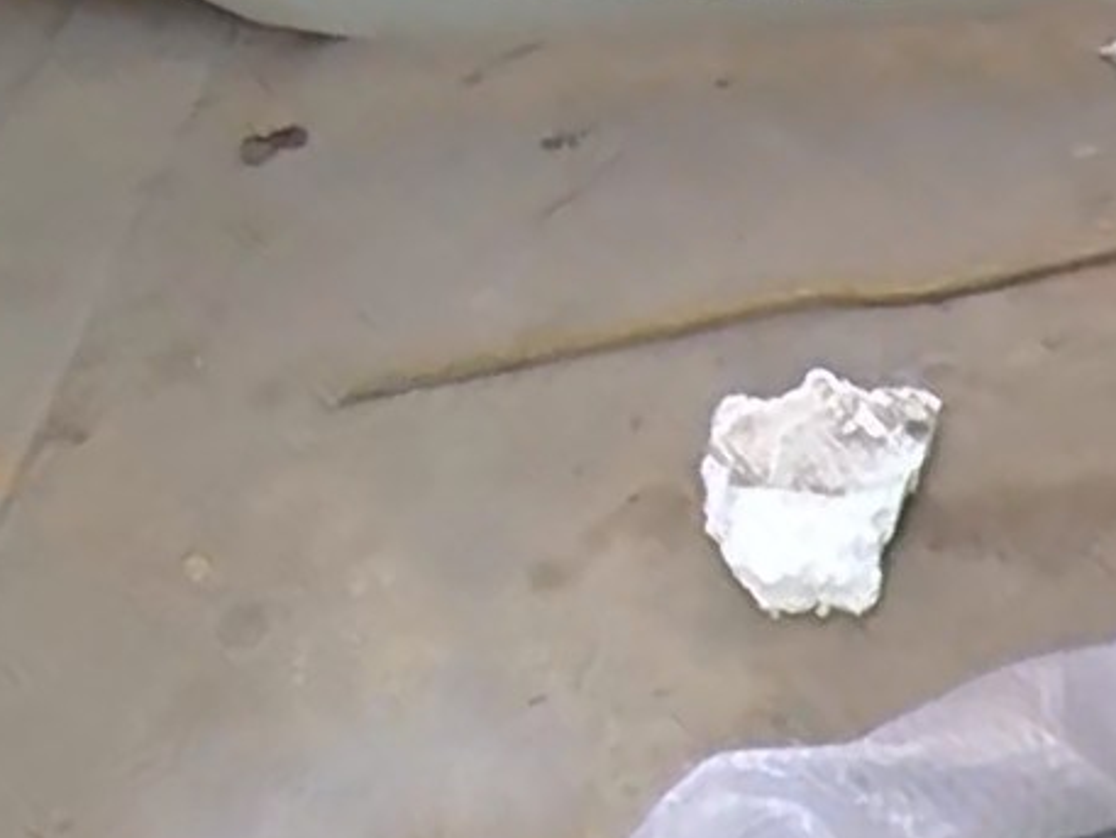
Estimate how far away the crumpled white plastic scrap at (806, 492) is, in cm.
97.9
